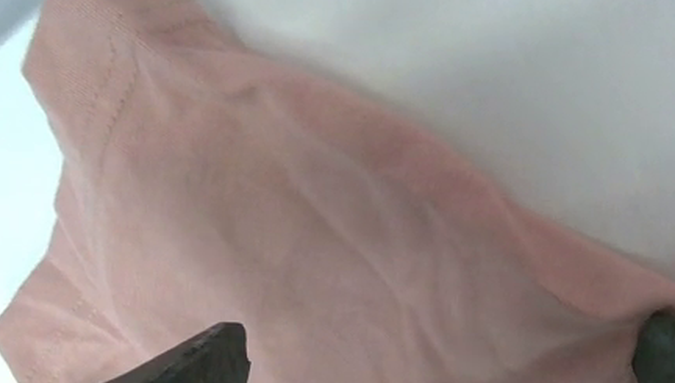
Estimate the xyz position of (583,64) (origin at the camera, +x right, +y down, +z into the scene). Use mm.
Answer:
(56, -29, 147)

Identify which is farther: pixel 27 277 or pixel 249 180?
pixel 27 277

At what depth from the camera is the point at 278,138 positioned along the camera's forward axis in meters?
0.18

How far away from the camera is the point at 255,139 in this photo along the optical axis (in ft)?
0.61

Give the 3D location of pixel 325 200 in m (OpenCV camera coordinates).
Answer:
(-0.002, 0.003, 0.177)

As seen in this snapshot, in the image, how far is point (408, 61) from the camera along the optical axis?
0.546 feet

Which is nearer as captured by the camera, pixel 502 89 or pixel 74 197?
pixel 502 89

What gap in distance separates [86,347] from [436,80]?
0.475ft

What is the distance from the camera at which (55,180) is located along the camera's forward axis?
228 mm

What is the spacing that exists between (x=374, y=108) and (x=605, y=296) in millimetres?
74

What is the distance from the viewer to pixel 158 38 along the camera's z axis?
0.20 metres

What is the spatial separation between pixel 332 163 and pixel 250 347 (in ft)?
0.19

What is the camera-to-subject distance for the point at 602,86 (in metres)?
0.15

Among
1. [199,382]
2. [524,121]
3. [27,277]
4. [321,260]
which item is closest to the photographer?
[199,382]

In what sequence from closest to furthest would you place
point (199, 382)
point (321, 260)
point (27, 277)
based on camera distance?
1. point (199, 382)
2. point (321, 260)
3. point (27, 277)

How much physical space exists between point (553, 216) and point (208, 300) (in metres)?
0.10

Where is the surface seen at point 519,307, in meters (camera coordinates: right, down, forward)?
(0.043, 0.027, 0.152)

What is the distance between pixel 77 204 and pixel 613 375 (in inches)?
6.50

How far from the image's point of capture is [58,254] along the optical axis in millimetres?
230

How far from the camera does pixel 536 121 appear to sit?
0.15 metres

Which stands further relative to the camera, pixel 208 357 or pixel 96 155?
pixel 96 155

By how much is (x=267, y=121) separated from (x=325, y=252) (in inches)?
1.49

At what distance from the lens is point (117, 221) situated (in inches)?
8.08
